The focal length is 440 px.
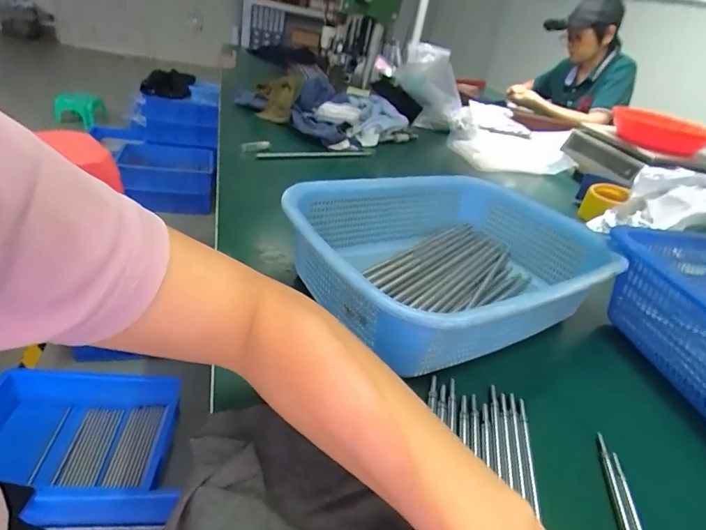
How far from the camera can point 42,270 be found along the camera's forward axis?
0.580ft

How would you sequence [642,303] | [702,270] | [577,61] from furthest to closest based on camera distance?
1. [577,61]
2. [702,270]
3. [642,303]

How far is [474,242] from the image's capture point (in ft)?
1.92

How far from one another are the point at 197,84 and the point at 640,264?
1.58m

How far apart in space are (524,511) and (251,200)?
0.66 metres

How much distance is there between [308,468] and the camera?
0.28 meters

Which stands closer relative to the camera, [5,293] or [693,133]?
[5,293]

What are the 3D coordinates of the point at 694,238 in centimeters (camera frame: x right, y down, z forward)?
(39.7, -3.1, 51.2)

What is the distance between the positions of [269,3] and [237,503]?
2.33m

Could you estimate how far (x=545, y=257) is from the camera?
0.55 m

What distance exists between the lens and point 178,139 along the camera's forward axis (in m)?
1.67

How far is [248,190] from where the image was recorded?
76.9 cm

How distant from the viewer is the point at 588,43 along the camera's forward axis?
145.9cm

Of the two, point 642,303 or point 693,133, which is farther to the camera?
point 693,133

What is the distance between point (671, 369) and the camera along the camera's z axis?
1.446ft

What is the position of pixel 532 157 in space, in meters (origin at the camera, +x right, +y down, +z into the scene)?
(0.418, -0.251, 1.024)

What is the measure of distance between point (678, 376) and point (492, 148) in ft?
2.39

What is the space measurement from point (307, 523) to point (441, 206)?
16.72 inches

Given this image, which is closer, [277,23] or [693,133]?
[693,133]

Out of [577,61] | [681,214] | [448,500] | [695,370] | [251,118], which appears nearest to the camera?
[448,500]

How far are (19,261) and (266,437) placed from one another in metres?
0.19

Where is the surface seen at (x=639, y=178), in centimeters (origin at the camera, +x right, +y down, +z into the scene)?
(53.2, -16.1, 81.7)

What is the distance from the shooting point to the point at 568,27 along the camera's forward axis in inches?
51.06
